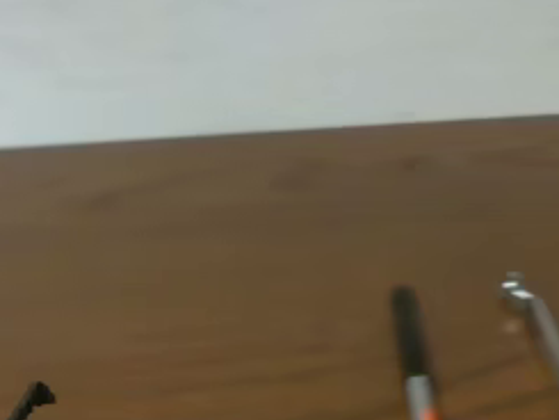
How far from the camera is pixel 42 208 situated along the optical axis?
54.4 cm

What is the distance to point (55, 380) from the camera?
0.385 metres

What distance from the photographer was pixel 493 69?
59.4cm

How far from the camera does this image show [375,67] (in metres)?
0.595

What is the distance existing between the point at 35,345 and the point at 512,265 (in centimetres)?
26.6

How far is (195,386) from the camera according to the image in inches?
14.55

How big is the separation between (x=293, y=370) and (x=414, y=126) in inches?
12.01

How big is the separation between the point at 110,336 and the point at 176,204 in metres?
0.142

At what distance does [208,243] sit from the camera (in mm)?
483

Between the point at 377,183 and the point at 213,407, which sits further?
the point at 377,183

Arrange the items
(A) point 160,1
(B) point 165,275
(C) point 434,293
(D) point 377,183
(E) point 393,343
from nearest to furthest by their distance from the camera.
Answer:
(E) point 393,343 → (C) point 434,293 → (B) point 165,275 → (D) point 377,183 → (A) point 160,1

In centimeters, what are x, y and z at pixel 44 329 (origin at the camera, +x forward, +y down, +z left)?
(42.4, 6.5, 12.3)

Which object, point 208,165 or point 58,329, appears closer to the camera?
point 58,329

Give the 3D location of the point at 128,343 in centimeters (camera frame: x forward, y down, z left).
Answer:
(40.4, 7.0, 7.6)

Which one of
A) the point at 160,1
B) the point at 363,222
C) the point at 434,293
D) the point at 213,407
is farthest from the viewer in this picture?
the point at 160,1

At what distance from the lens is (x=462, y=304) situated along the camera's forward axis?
400mm

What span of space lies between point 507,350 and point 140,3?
374mm

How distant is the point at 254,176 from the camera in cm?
55.8

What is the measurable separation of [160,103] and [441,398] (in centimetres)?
36.4

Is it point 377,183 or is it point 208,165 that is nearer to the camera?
point 377,183

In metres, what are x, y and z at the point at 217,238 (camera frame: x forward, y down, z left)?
(0.488, 0.018, 0.037)

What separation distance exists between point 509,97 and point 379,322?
29.8cm

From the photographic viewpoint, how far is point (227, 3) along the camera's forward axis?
1.871 ft
